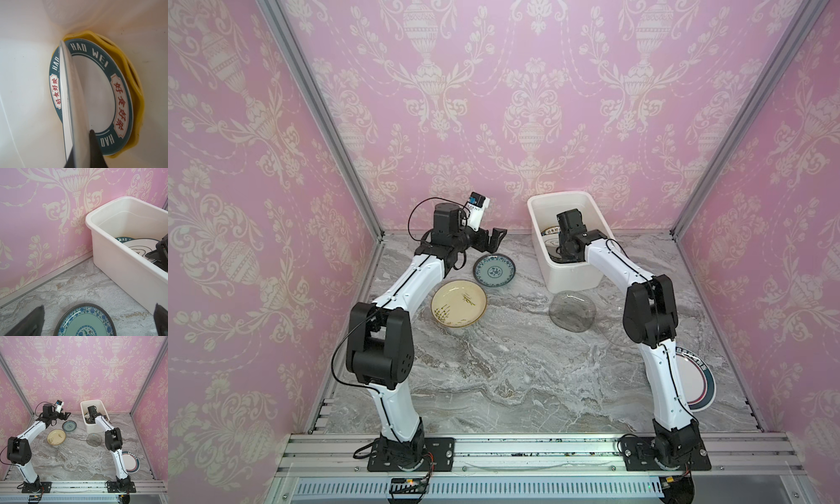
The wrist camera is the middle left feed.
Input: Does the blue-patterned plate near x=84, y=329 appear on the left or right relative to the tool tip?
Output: left
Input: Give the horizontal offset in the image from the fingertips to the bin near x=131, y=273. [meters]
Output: 0.084 to the right
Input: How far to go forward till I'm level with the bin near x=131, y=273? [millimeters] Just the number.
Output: 166
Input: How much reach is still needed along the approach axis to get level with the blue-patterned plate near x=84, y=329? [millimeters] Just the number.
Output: 109
